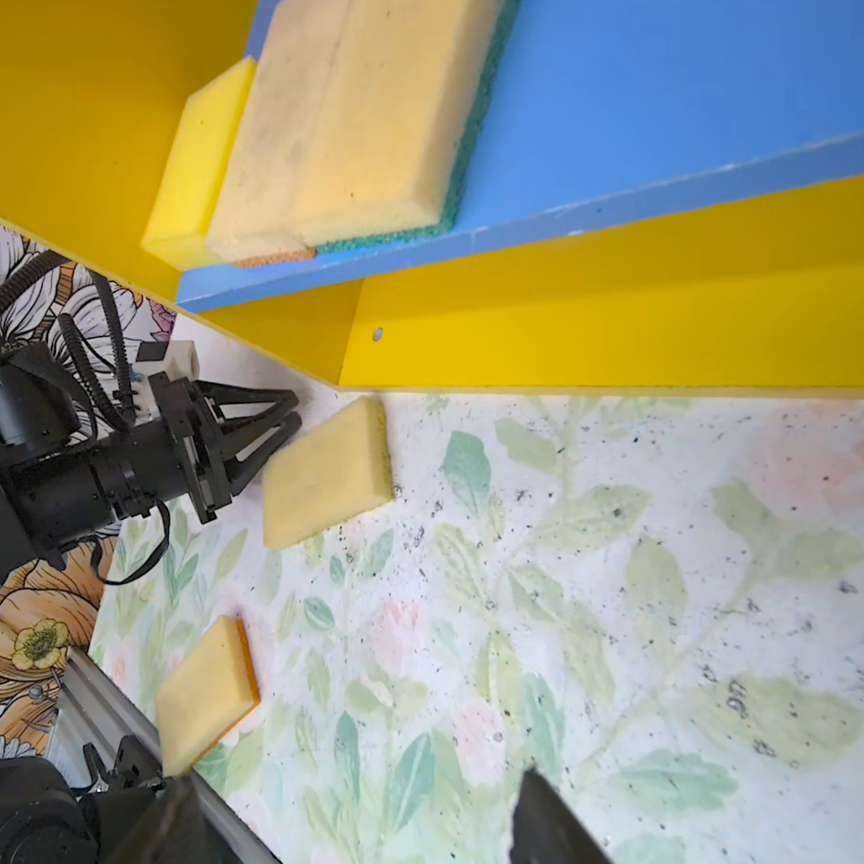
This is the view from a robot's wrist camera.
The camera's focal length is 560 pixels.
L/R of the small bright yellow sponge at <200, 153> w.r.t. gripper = left
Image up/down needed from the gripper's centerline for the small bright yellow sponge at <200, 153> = up
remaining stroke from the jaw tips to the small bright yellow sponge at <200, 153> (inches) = 10.2
